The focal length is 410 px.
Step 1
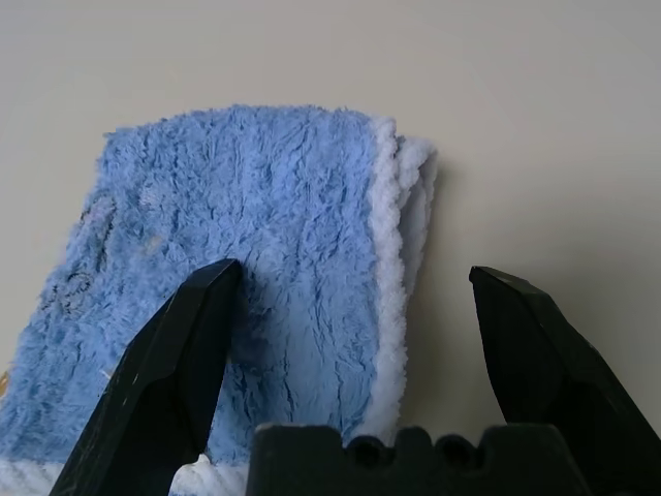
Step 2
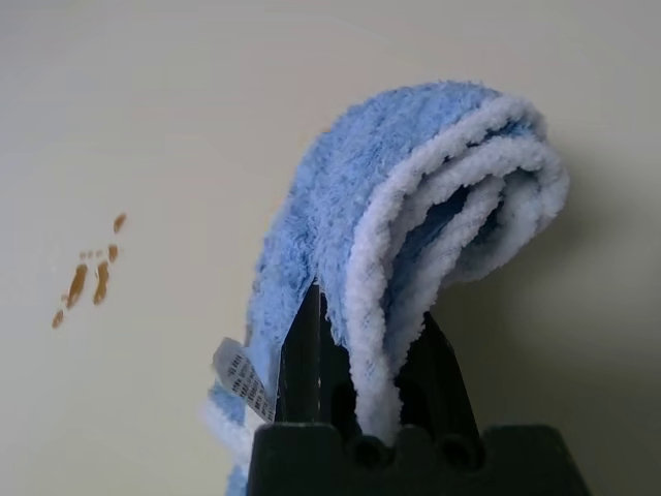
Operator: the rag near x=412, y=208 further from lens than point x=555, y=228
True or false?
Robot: False
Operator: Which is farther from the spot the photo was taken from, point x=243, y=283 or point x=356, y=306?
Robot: Point x=243, y=283
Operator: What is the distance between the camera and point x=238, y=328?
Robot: 0.196 meters
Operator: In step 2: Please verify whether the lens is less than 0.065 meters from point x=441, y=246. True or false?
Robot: False
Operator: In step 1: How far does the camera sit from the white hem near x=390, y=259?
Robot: 0.110 meters
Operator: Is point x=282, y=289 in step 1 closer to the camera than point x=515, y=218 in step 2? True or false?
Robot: False
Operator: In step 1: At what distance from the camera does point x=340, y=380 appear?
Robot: 0.103 meters
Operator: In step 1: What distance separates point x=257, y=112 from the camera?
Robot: 0.135 meters
